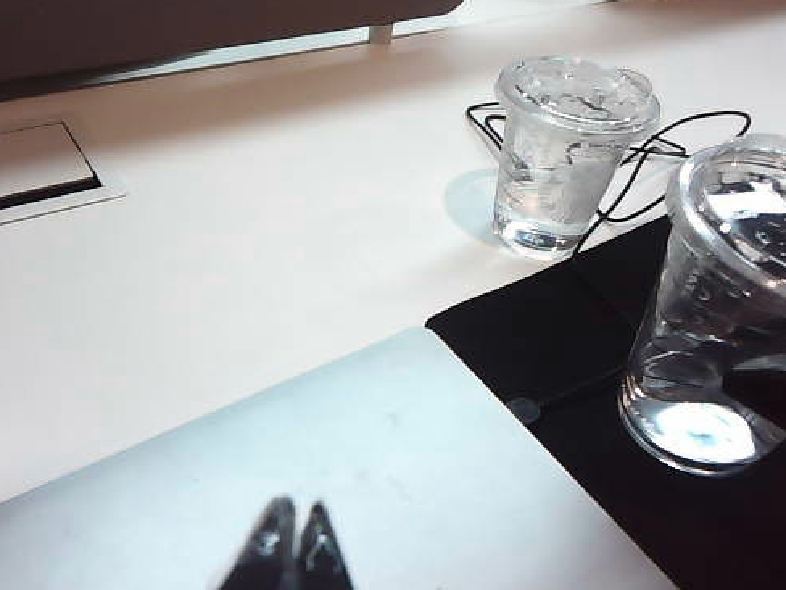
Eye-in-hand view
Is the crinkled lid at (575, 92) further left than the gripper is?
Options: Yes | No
No
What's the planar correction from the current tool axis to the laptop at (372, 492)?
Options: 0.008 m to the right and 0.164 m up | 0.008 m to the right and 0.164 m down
0.008 m to the right and 0.164 m down
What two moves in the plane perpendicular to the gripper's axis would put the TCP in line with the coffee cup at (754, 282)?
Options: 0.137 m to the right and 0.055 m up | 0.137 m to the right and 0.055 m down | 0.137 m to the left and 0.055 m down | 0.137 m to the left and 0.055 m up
0.137 m to the right and 0.055 m down
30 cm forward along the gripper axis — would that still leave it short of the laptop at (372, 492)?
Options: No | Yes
No
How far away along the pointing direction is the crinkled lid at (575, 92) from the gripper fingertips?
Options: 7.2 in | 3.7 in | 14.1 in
14.1 in
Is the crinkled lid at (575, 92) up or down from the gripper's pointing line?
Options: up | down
down
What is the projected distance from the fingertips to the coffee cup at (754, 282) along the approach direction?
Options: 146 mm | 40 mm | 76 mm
146 mm
